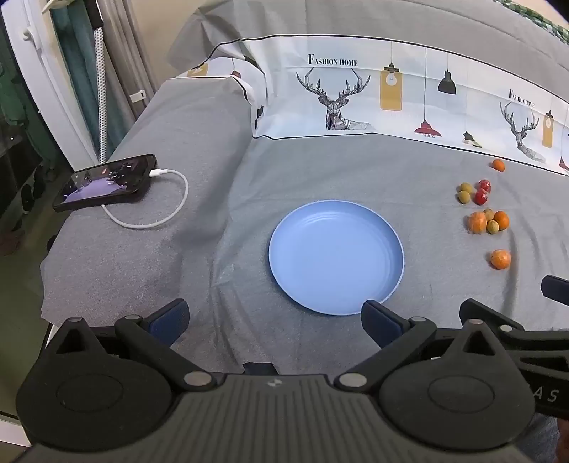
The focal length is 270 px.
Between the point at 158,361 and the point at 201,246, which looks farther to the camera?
the point at 201,246

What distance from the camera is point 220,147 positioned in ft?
1.286

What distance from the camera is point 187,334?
264 mm

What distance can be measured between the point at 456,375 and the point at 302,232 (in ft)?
1.201

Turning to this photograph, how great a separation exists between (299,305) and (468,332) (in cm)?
28.6

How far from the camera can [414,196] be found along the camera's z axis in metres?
0.456

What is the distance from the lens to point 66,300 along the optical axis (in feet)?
0.670

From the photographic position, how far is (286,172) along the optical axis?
1.712 feet

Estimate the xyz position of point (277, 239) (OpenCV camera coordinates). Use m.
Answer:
(-0.001, 0.003, 0.398)

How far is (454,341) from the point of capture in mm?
70

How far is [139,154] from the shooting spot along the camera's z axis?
32.2cm

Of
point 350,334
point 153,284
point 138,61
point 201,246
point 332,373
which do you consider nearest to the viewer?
point 153,284

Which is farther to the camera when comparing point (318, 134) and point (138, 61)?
point (138, 61)

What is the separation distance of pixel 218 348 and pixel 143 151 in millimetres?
283

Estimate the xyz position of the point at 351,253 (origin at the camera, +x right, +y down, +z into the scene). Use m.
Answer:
(0.111, 0.023, 0.388)

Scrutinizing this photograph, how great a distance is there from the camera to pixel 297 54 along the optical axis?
1.823 ft

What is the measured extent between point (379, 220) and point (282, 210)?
164 mm

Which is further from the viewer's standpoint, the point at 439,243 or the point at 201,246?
the point at 439,243

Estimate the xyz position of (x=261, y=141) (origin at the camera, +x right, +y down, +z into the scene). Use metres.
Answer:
(-0.037, -0.224, 0.591)

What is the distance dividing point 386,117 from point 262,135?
0.330 m

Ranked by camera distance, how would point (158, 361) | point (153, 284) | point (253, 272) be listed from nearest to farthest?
point (158, 361) → point (153, 284) → point (253, 272)

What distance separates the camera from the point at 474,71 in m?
0.467

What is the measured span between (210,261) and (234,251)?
44 millimetres
